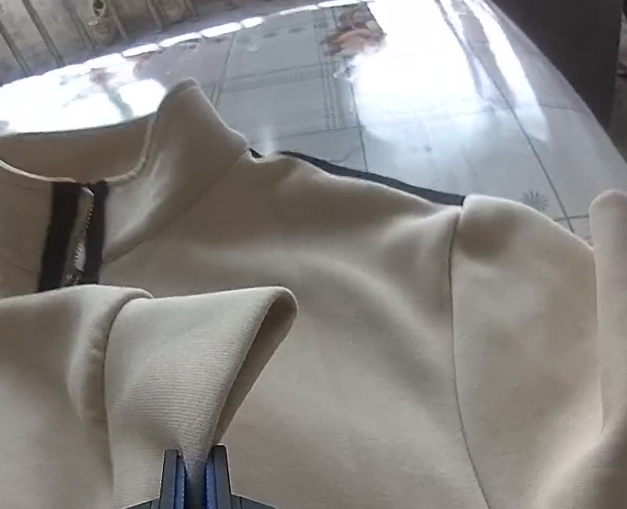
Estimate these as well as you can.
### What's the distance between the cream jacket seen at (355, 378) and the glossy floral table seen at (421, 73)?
Looks like 0.242 metres.

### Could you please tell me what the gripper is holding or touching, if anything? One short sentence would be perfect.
The gripper appears to be pinching the cuff end of a sleeve.

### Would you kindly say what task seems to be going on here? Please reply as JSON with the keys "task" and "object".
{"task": "folding or arranging a garment", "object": "sleeve of a cream top"}

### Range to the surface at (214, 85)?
The surface at (214, 85) sits about 0.380 metres away.

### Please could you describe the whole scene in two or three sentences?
A cream long-sleeved top with a high collar, a zip and dark trim is laid out on a shiny, patterned surface. Bright light reflects off the surface behind it. At the bottom edge, the dark jaws of a gripper are at the end of one sleeve.

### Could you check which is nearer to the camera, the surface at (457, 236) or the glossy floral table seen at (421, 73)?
The surface at (457, 236) is the nearer one.

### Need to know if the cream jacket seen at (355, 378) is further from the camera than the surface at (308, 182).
no

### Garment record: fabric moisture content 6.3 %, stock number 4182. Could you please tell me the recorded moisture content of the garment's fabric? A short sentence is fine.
The recorded moisture content of the fabric is 6.3 %.

